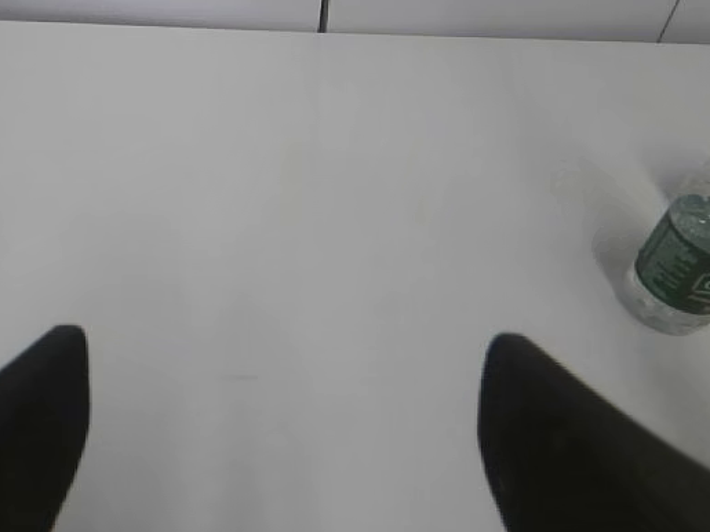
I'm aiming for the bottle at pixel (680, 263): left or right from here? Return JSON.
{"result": "right"}
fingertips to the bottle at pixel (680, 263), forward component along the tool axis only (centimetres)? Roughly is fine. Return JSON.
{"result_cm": 28}
